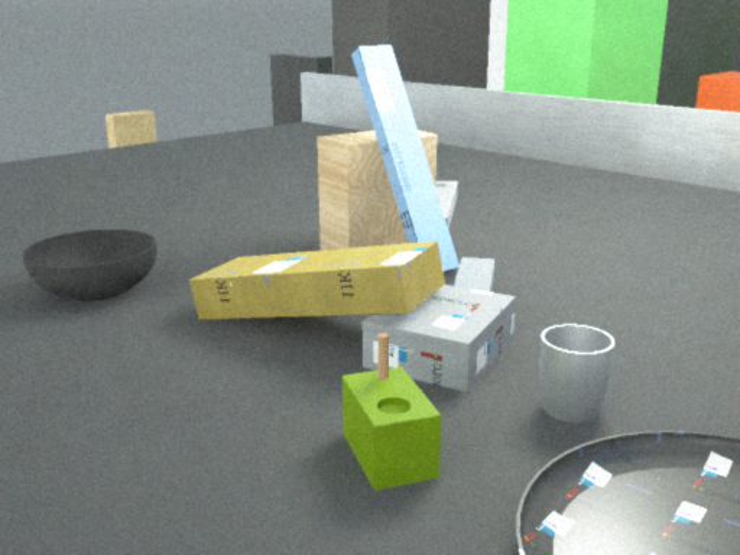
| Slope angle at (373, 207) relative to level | 90 degrees |
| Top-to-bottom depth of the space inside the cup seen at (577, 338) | 5cm |
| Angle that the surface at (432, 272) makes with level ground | 78 degrees |
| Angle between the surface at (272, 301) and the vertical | 0 degrees |
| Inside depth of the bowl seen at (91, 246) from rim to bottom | 4cm |
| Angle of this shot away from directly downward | 70 degrees |
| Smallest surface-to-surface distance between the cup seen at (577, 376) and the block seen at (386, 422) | 10cm |
